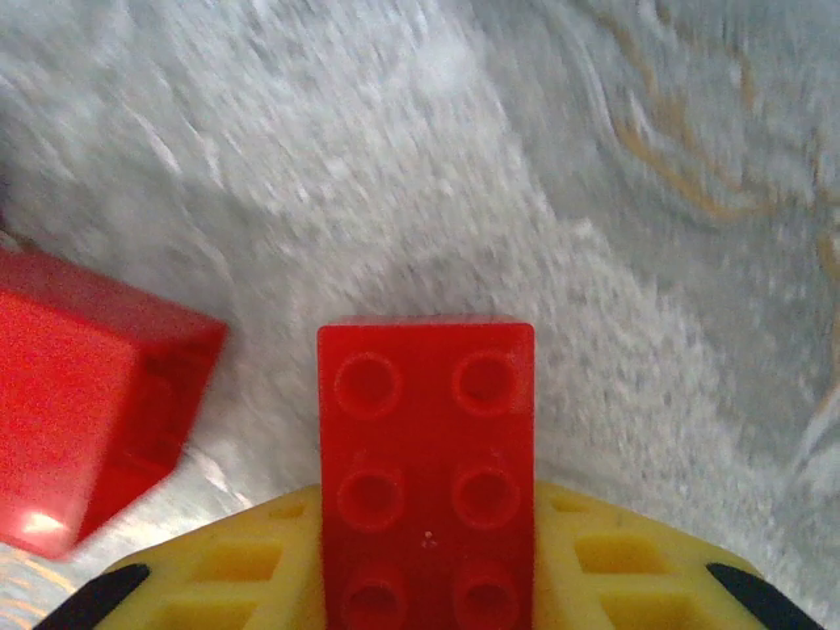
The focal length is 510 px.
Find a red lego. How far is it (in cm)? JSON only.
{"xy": [427, 400], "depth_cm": 7.4}
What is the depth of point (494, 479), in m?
0.074
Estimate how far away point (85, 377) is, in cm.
6.5
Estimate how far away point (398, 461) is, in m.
0.074
